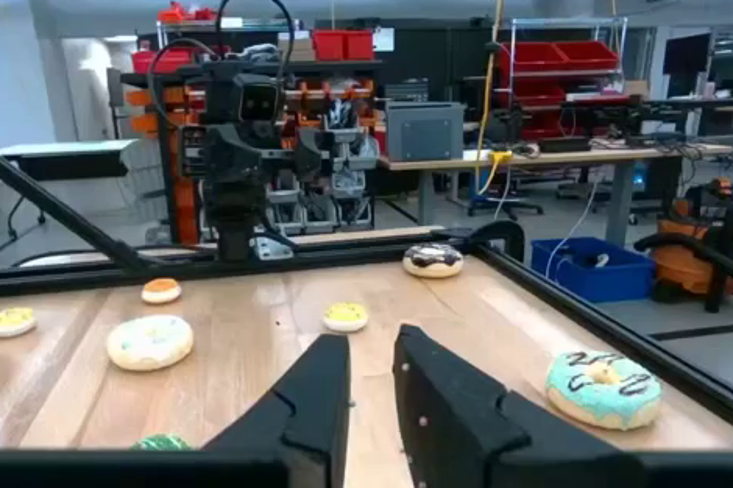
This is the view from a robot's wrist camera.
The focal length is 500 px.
Operator: how wide the white-iced donut near [152, 340] is? Tell me briefly.
Robot: About 8.0 cm across.
